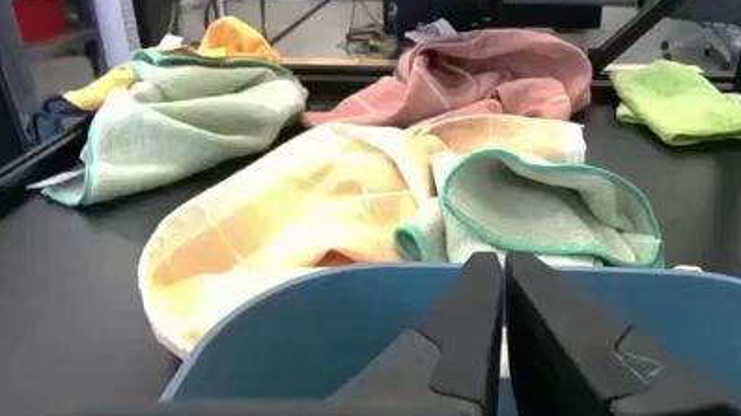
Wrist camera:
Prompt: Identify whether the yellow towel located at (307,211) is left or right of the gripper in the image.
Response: Left, judging by the image.

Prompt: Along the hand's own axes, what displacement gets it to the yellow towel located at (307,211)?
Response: It's 0.093 m to the left, 0.088 m down and 0.228 m forward.

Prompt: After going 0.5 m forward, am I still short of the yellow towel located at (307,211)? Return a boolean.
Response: false

